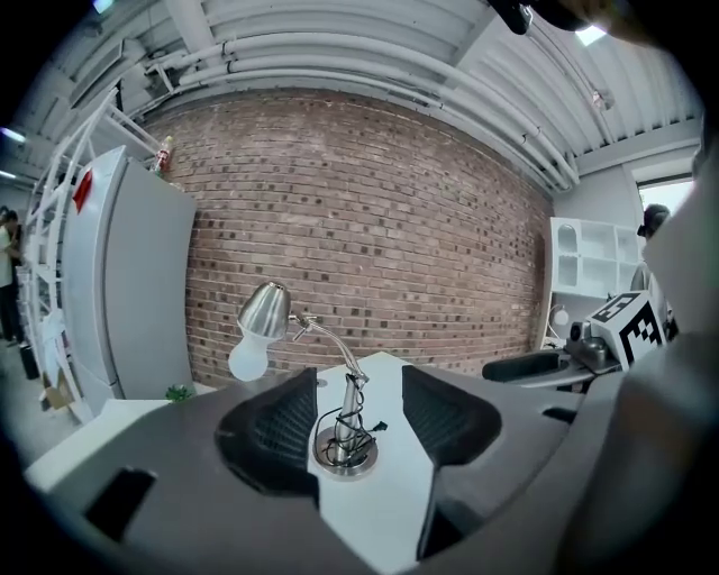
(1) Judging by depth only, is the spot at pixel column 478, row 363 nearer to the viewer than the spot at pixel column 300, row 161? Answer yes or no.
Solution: no
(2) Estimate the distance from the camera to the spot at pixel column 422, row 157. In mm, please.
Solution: ~978 millimetres
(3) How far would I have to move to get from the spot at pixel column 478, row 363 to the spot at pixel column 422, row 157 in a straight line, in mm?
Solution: ~1613 millimetres
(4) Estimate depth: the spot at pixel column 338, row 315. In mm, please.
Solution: ~924 millimetres
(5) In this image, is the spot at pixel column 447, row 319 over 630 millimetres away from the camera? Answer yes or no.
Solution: yes
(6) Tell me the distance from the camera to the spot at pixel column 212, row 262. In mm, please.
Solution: ~779 millimetres
